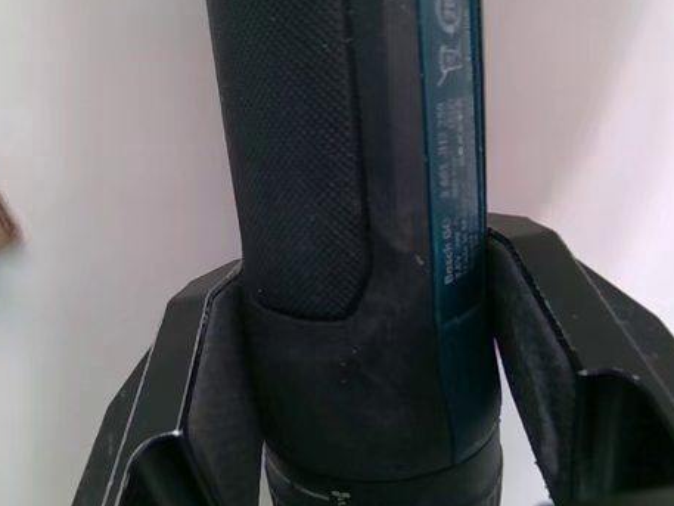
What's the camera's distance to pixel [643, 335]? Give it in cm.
~6.4 cm
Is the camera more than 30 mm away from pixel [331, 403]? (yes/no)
yes
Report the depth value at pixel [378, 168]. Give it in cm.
~6.8 cm
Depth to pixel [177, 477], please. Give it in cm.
~6.4 cm
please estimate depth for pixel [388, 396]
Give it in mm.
~78 mm
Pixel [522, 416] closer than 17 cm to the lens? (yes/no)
yes
